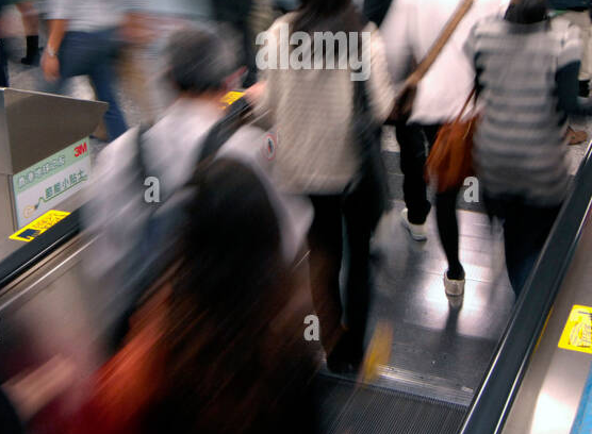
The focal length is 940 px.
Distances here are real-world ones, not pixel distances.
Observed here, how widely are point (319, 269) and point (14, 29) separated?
5021 millimetres

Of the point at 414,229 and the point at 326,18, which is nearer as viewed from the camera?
the point at 326,18

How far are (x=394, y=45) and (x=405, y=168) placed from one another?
2.87 ft

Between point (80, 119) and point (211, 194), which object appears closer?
point (211, 194)

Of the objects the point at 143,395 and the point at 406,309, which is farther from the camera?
the point at 406,309

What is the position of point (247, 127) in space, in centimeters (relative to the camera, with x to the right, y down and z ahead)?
(-14, -27, 278)

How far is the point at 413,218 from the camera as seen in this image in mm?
4548

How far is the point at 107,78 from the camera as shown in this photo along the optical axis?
5.15m

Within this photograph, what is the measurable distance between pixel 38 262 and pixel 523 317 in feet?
5.32

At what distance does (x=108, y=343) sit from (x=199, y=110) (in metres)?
0.65

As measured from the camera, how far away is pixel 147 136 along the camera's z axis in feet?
8.39

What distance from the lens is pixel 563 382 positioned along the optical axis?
2739 millimetres

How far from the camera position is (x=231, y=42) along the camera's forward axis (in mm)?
5813

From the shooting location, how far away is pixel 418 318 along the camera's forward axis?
158 inches

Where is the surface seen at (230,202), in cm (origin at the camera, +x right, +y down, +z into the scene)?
(-14, -3, 206)

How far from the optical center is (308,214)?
3.36m

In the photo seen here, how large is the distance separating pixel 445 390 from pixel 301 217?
2.82ft

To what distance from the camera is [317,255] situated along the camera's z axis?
3351 mm

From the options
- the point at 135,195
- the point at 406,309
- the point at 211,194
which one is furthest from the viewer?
the point at 406,309

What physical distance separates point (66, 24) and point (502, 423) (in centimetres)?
343

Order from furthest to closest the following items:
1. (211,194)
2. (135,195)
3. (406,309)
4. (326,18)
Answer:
(406,309), (326,18), (135,195), (211,194)

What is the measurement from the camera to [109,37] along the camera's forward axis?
4.86 meters

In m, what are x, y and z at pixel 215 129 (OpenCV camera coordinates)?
(-0.22, -0.24, 2.52)
